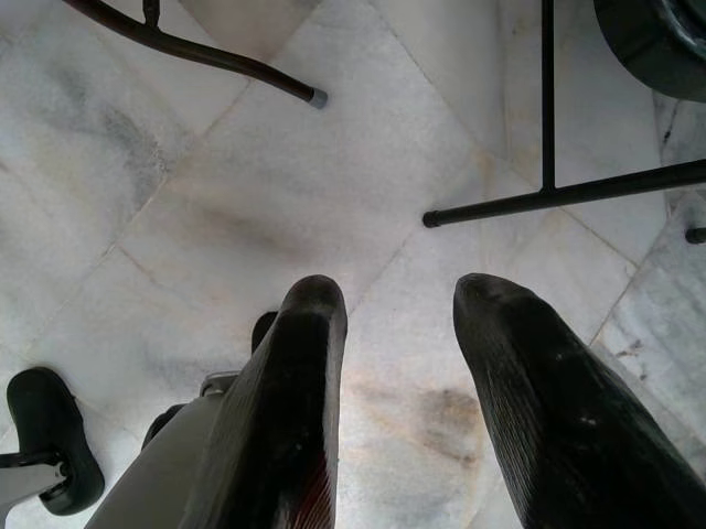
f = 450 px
Question: Please identify which of point column 494, row 421 and point column 364, row 347 is nearest the camera. Tell me briefly.
Answer: Point column 494, row 421.

Question: what is distance of point column 695, row 276 to the camera
Tell me briefly.
Answer: Its depth is about 0.697 m.

Question: Determine the distance from point column 639, row 218 to point column 342, row 173. Tell me briefly.
Answer: ~0.476 m

Question: Point column 202, row 93 — depth? Tell me briefly.
Answer: Estimated at 0.644 m.

Question: How far into the scene is point column 361, row 192, counting from the camera? Tell me briefly.
Answer: About 0.652 m from the camera.

